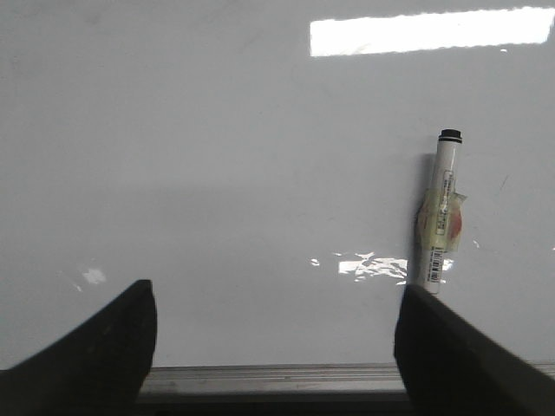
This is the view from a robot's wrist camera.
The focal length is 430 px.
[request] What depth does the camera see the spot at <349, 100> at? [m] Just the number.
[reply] 0.32
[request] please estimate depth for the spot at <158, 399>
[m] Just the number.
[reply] 0.30
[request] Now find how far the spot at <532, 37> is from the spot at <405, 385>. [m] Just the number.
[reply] 0.31
